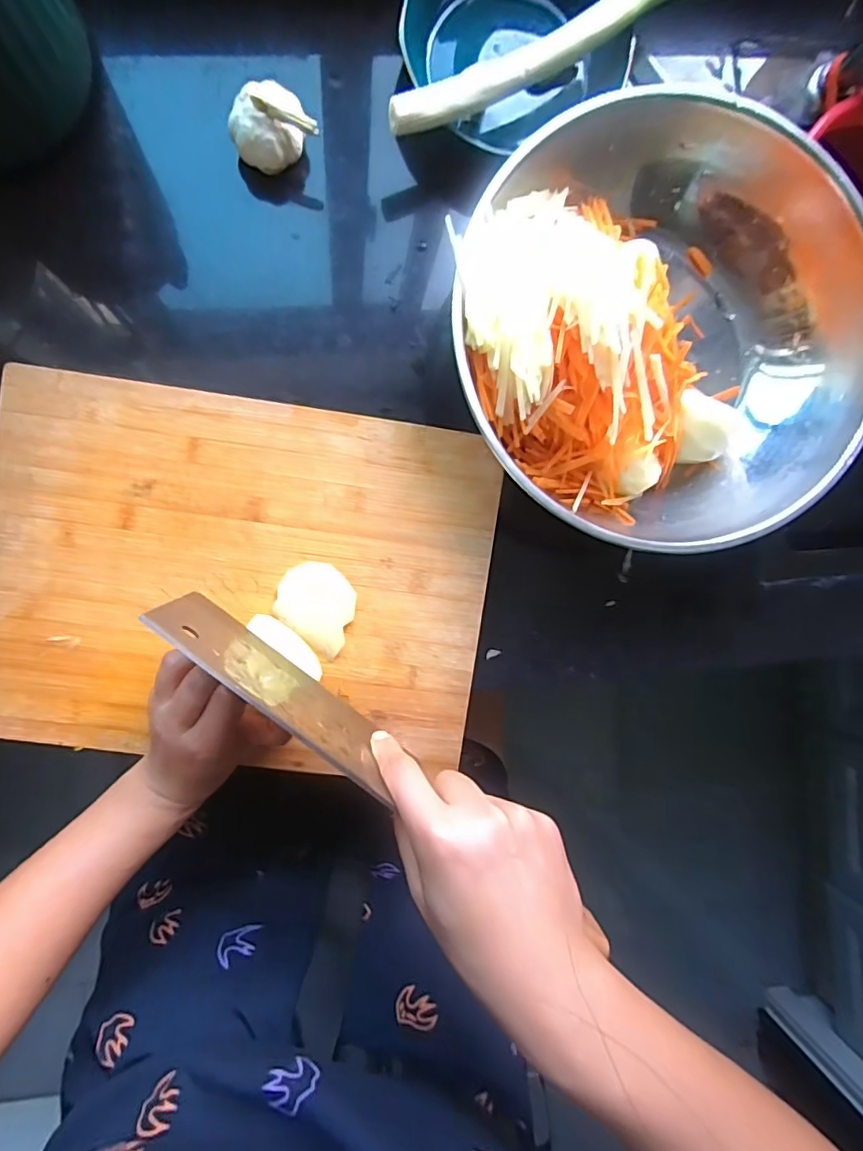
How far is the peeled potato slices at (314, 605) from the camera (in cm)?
39.8
